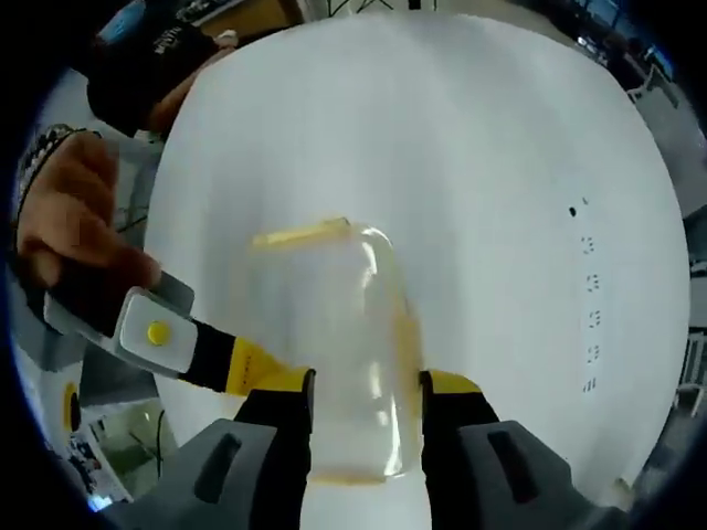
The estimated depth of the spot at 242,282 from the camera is 21.5cm.
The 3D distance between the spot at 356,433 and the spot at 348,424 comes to 1.1cm.
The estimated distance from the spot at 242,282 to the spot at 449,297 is 19.7cm.
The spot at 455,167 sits 19.9cm from the camera.
